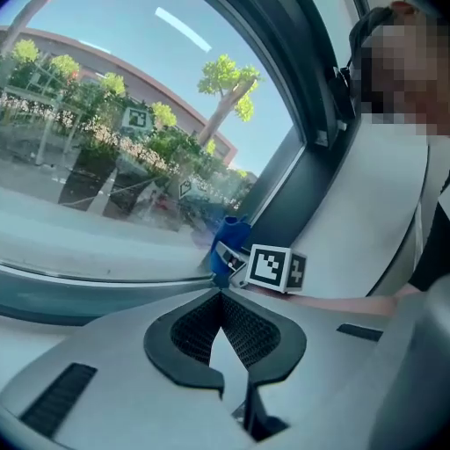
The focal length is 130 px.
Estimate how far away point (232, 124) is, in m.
0.275
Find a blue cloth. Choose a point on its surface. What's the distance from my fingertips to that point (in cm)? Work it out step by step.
Where the fingertips would meet: at (226, 284), depth ≈ 11.0 cm
Blue cloth: at (233, 233), depth ≈ 30.2 cm
Forward = object depth − fingertip depth = 30.2 − 11.0 = 19.2 cm
Right of the fingertips ≈ 3.0 cm
Down from the fingertips ≈ -3.1 cm
Distance = √(forward² + right² + down²) = √(19.2² + 3.0² + (-3.1)²) = 19.7 cm
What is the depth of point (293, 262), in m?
0.177
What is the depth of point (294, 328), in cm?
5.0
